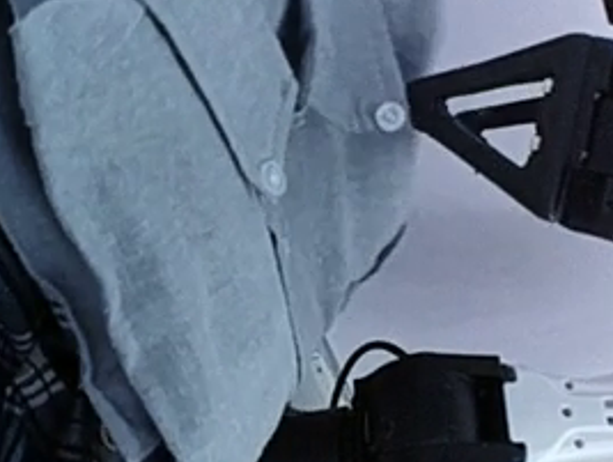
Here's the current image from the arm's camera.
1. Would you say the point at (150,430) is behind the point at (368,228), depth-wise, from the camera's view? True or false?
False.
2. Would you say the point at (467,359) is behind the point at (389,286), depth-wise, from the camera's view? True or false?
False.
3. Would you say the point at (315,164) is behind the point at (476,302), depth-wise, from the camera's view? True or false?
False.
